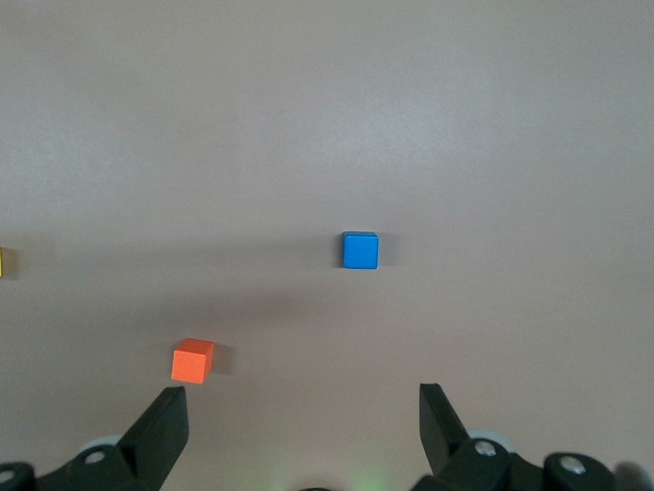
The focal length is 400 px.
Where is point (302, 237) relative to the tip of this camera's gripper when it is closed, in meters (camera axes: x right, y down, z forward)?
(-0.031, -0.074, 0.460)

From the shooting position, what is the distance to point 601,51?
22.71 inches

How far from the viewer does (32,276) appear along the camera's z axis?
633 mm

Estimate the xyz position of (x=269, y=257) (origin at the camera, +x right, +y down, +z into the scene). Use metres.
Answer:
(-0.096, 0.016, 0.629)

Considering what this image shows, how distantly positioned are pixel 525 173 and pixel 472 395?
0.375 metres

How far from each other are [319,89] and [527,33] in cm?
31.6

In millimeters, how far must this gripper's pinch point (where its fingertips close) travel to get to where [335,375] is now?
522

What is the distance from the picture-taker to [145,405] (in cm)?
67.1

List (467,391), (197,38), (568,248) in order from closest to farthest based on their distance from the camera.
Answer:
1. (197,38)
2. (568,248)
3. (467,391)

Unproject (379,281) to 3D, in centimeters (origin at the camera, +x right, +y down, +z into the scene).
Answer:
(8.0, 5.6, 63.5)

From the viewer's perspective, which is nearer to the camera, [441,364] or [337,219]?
[337,219]

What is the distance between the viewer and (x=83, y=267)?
2.069ft

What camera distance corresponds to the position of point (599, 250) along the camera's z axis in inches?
24.66

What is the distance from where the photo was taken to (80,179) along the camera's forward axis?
1.993 ft

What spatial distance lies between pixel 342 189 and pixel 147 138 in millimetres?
307

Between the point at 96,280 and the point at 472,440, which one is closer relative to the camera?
the point at 472,440

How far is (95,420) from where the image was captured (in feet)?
2.214

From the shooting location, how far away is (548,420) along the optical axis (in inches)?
26.61

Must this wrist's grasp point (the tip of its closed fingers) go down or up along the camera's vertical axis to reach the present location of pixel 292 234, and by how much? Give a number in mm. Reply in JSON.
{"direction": "up", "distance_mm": 79}

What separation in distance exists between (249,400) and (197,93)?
0.500m

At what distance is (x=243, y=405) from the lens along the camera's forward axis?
2.202 feet

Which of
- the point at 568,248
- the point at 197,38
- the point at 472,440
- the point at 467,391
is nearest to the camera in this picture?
the point at 472,440

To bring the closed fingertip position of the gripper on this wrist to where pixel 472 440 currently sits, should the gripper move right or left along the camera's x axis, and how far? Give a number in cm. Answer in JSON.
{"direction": "right", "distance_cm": 5.1}

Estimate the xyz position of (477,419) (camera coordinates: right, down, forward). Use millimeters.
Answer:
(255, 297, 676)

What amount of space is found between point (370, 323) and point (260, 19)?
1.611ft

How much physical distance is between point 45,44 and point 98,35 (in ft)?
0.261

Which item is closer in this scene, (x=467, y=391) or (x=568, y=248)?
(x=568, y=248)
